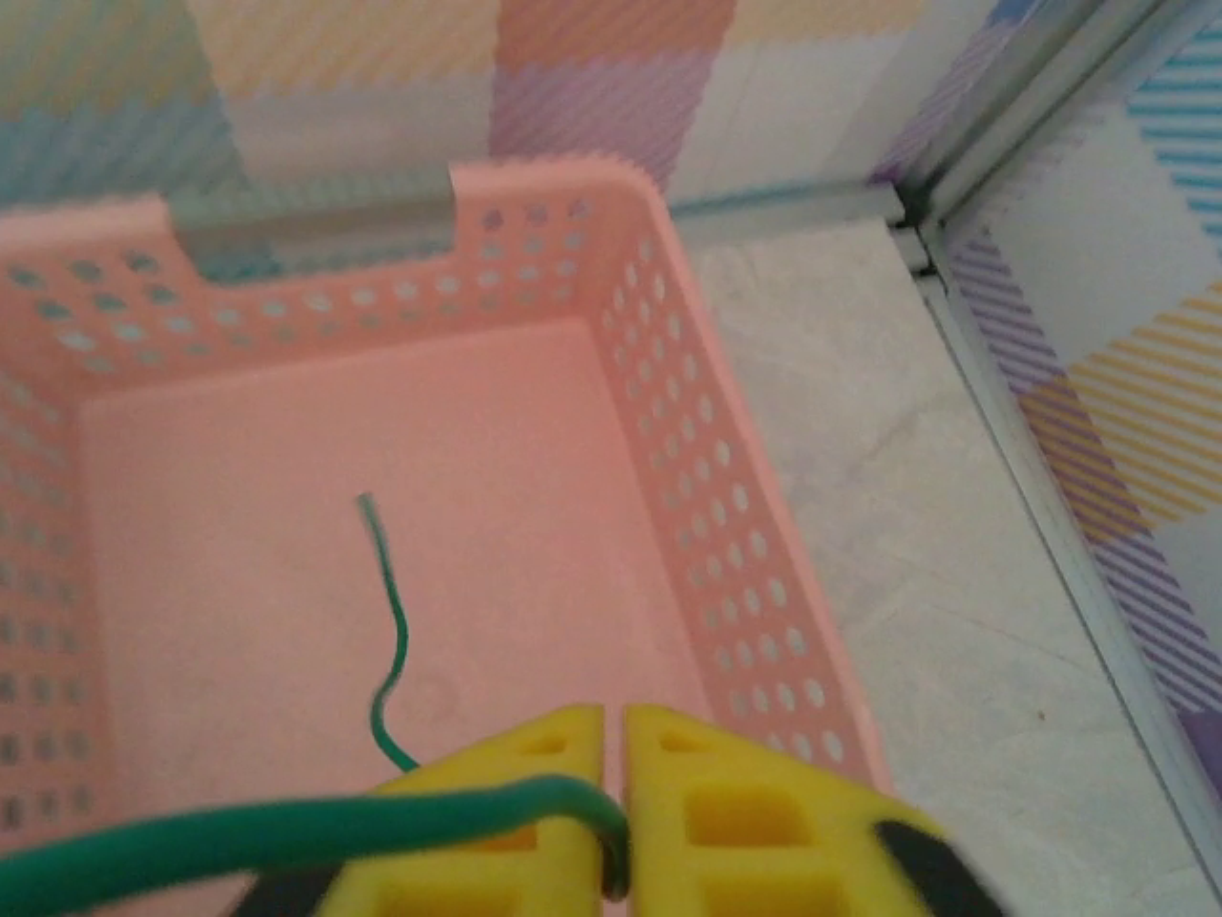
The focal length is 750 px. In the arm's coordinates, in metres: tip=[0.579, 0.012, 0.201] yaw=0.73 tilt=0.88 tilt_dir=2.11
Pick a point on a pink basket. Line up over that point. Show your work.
Pink basket: pixel (527, 392)
Going straight down, the gripper lands at: (498, 766)
Gap right in the picture ≈ 0.005 m
Gap up in the picture ≈ 0.136 m
Picture right, in the arm's axes = (cos(yaw), sin(yaw)) = (cos(0.73), sin(0.73)) = (0.745, 0.667)
Picture up, in the arm's axes = (-sin(yaw), cos(yaw)) = (-0.667, 0.745)
Move = gap right × picture right + gap up × picture up = 0.005 × (0.745, 0.667) + 0.136 × (-0.667, 0.745) = (-0.087, 0.105) m
Goal = tip + move = (0.579, 0.012) + (-0.087, 0.105) = (0.492, 0.117) m
Distance to move = √((-0.087)² + 0.105²) = 0.136 m
Lined up before the move (within 0.02 m)? 0.136 ≥ 0.02, so no
